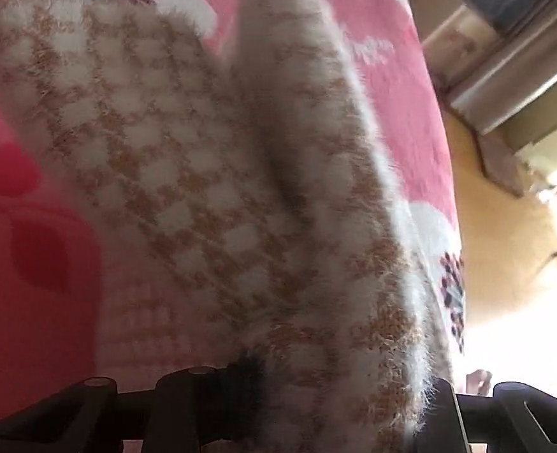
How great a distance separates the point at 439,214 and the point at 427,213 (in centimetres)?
2.1

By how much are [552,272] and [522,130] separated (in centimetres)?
56.9

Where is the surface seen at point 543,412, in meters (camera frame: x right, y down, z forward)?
(0.053, 0.037, 0.080)

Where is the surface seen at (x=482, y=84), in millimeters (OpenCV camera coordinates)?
(707, -507, 1534)

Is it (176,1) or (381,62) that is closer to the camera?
(176,1)

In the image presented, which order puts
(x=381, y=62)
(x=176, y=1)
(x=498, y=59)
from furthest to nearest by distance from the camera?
(x=498, y=59) > (x=381, y=62) > (x=176, y=1)

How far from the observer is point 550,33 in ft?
4.33

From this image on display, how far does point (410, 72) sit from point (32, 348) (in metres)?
0.54

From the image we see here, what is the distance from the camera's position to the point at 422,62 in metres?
0.63

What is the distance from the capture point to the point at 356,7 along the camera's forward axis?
608 millimetres

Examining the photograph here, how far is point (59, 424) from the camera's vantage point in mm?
84

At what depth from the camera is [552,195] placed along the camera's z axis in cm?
183.5

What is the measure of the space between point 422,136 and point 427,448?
19.86 inches

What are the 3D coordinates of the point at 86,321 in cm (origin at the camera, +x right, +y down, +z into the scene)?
(-11.8, 5.7, 27.4)

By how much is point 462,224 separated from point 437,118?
906 mm

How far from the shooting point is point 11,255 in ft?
0.86

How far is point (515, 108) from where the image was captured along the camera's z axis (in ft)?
4.95

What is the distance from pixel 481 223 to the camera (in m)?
1.47

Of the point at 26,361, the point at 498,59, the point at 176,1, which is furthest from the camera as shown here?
the point at 498,59

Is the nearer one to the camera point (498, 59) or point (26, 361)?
point (26, 361)

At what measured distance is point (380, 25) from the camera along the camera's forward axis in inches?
24.21

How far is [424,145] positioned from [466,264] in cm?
90.6

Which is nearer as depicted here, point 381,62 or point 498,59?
point 381,62
